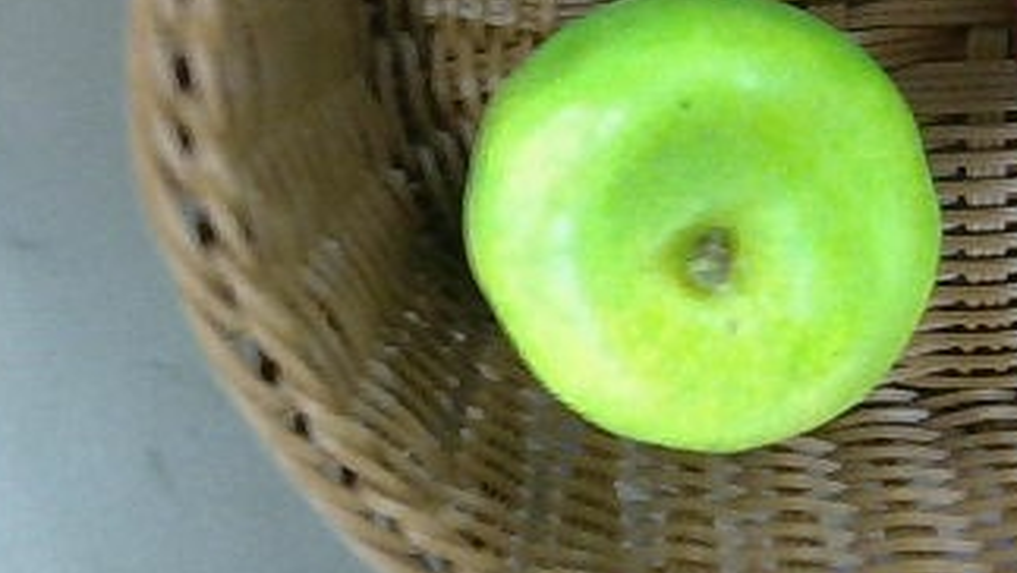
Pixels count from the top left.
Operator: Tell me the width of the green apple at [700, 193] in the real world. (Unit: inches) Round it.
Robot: 3 in or so.
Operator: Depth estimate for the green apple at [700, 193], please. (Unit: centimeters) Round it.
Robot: Around 23 cm.
